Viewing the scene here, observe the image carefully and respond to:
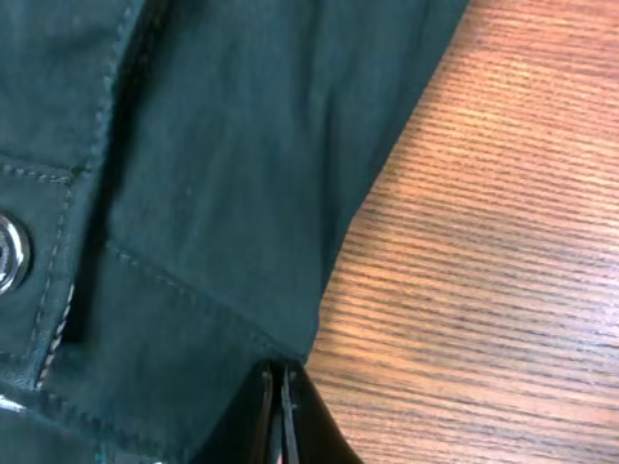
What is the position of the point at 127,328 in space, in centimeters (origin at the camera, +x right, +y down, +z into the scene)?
(-5.0, 2.6, 11.2)

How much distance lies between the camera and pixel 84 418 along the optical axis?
0.363 ft

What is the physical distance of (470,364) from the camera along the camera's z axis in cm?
12.4

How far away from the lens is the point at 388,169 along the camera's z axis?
12.0 cm

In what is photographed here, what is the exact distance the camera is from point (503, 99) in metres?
0.121

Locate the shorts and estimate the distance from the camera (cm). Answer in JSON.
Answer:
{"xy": [217, 193], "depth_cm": 11.3}

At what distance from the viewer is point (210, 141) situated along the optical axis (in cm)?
11.3

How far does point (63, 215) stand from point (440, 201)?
0.104 meters

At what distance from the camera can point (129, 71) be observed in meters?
0.110

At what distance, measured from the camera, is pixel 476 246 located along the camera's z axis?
0.402 feet

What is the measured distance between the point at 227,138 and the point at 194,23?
0.032 m

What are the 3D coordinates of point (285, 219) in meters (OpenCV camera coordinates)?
(-0.007, -0.003, 0.115)

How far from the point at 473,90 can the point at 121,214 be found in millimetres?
104

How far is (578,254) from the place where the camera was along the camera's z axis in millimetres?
125

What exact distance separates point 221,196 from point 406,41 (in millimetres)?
66
